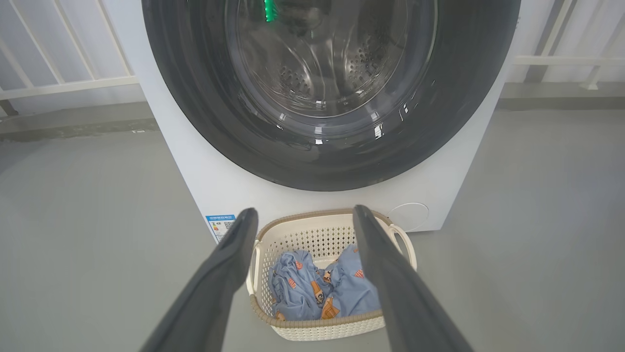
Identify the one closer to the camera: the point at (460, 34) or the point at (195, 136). the point at (460, 34)
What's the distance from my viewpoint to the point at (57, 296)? 54.3 cm
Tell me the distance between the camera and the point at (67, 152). 106.3 cm
